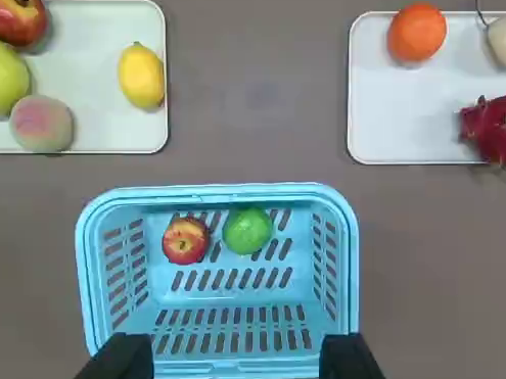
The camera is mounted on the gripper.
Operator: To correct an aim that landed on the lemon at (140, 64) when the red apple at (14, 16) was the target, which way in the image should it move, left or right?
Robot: left
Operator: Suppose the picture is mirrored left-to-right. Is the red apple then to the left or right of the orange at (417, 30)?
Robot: right
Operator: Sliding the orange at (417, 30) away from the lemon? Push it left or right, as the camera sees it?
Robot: right
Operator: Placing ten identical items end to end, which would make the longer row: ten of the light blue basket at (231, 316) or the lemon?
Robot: the light blue basket
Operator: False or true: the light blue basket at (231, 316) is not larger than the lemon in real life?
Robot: false
